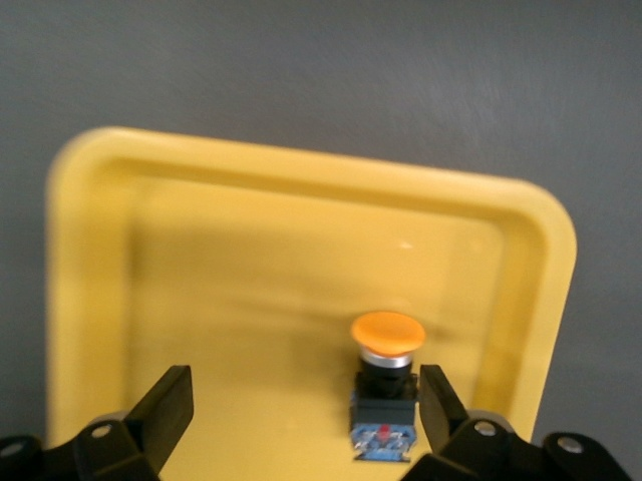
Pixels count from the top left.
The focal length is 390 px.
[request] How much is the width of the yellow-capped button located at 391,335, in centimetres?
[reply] 3.7 cm
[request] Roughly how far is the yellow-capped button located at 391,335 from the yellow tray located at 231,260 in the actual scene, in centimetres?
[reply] 10.0 cm
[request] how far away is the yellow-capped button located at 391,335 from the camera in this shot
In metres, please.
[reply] 0.197 m
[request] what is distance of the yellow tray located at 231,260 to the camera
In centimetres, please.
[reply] 22.6 cm
